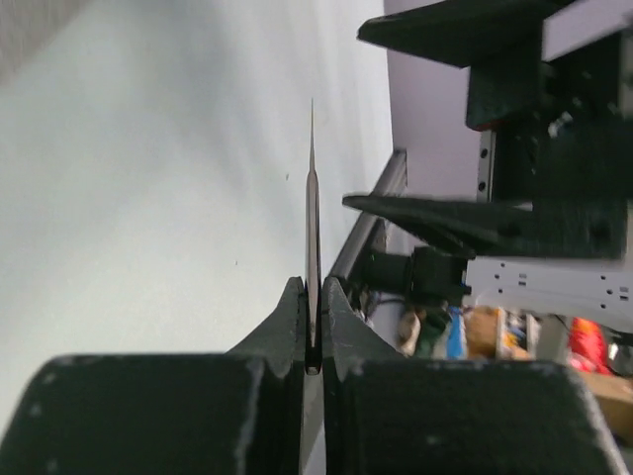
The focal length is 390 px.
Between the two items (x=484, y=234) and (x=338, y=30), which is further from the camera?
(x=338, y=30)

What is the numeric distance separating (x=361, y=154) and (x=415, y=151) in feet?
0.903

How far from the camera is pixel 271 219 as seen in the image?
325mm

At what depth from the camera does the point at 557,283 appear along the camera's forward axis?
0.451 m

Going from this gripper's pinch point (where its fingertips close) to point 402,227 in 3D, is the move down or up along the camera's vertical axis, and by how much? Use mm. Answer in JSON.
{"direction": "up", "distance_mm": 23}

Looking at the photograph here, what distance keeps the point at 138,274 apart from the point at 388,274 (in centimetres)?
39.5

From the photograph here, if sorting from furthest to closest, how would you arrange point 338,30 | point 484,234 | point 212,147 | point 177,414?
point 338,30, point 212,147, point 484,234, point 177,414

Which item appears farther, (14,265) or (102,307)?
(102,307)

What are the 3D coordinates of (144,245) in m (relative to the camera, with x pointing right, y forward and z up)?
(-0.092, 0.204, -0.005)

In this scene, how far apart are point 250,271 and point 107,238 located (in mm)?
133

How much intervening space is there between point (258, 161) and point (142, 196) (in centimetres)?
11.5

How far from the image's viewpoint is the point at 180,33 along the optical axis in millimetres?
211

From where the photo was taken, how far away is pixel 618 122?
0.161 m

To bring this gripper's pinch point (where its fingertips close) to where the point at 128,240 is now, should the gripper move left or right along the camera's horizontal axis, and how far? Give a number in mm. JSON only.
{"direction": "left", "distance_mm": 94}

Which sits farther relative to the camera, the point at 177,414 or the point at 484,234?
the point at 484,234

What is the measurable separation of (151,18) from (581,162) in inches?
8.64

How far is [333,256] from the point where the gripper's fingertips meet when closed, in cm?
32.9

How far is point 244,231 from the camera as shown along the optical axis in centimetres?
29.0

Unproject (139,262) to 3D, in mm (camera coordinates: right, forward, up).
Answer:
(-94, 203, -14)

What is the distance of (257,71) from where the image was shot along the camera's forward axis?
0.283 m

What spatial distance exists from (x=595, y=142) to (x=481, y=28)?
0.079 meters

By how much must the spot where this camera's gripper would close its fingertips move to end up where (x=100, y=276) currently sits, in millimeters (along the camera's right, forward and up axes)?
(-101, 32, -1)

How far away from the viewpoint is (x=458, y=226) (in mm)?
177

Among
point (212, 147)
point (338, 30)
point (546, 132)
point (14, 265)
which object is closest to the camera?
point (14, 265)

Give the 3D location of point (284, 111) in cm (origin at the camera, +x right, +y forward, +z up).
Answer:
(-2.8, 32.7, 10.7)

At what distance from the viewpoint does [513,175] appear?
21.9cm

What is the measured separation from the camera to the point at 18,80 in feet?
0.463
